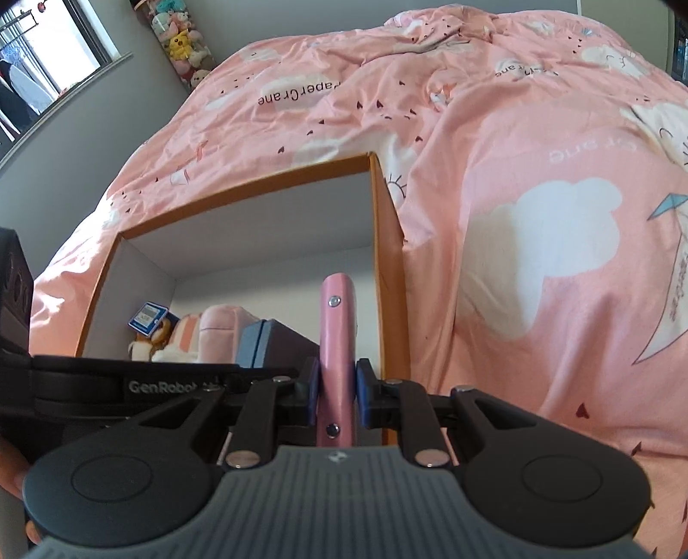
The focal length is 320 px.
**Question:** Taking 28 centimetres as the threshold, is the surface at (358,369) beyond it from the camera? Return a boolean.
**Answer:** false

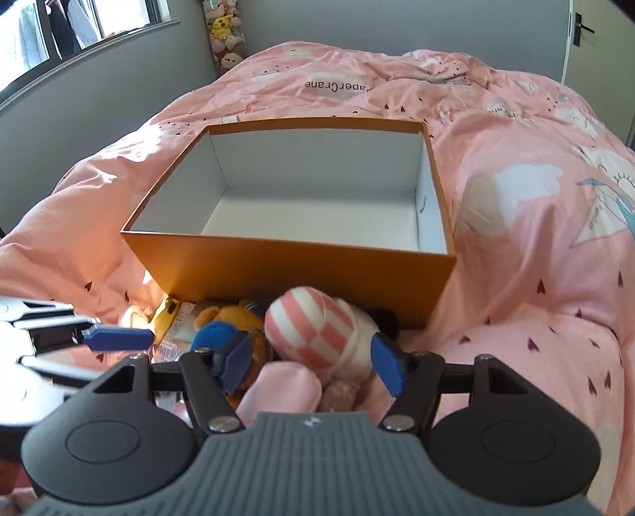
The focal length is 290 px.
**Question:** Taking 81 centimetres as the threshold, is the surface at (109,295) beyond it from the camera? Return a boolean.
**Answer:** false

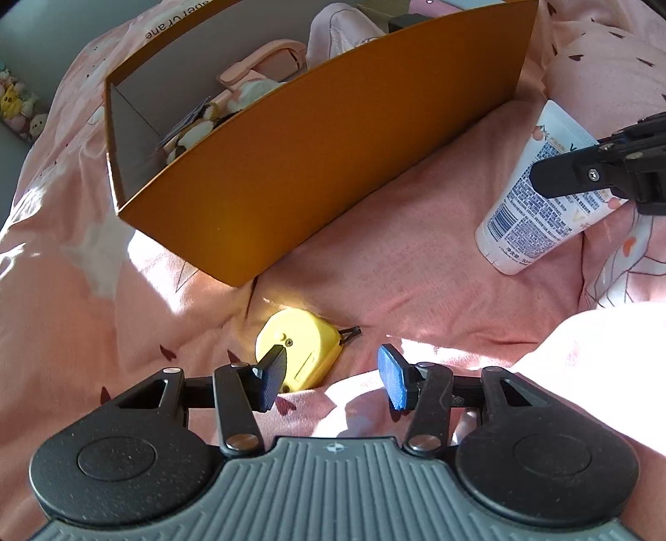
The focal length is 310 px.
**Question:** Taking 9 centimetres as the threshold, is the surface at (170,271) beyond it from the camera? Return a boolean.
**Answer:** true

